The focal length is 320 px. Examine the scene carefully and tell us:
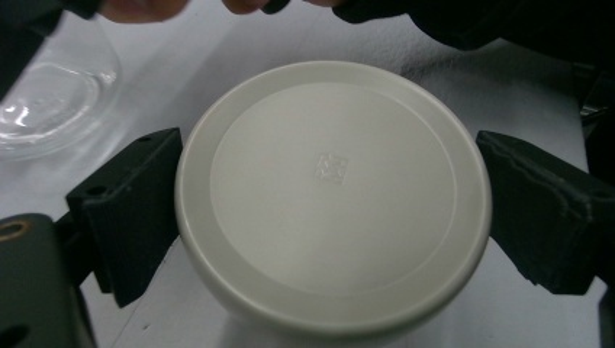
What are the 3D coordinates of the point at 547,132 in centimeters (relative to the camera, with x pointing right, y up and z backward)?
(15.5, 2.7, -20.2)

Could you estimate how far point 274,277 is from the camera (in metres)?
0.065

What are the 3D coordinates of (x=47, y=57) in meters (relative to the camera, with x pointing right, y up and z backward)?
(-0.183, 0.082, -0.219)

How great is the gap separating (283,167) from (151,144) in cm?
3.3

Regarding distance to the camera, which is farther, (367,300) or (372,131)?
(372,131)

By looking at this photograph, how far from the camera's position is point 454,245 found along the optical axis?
0.222ft

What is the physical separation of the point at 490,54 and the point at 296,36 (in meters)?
0.150

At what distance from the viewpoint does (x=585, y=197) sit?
5.8 centimetres

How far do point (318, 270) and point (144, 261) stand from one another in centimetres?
3.9

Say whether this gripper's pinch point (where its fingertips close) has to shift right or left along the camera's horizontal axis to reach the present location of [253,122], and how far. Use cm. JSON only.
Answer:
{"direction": "left", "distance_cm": 1.9}

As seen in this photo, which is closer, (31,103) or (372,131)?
(372,131)

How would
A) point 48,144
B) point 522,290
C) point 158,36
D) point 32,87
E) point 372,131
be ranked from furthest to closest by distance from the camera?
point 158,36, point 32,87, point 48,144, point 522,290, point 372,131

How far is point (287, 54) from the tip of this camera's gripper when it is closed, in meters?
0.148

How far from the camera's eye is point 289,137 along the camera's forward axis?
8.2 cm

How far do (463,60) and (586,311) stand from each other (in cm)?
17.5

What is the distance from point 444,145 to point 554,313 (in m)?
0.123

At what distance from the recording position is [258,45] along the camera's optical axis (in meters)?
0.233

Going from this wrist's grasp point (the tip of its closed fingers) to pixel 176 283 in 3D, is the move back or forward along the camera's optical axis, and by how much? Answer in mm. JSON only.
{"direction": "forward", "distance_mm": 35}

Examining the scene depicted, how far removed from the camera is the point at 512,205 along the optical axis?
0.242 feet

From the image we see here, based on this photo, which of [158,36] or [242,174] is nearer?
[242,174]

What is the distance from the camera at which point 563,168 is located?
0.067 m

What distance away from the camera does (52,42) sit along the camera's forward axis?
227 mm

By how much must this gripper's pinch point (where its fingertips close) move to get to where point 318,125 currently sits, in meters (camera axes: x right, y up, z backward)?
(-0.002, 0.008, 0.024)

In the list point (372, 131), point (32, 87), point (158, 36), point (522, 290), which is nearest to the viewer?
point (372, 131)

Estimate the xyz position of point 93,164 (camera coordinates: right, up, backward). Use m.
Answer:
(-0.119, 0.005, -0.174)

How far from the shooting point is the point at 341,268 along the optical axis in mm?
66

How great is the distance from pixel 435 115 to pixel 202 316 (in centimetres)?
12.3
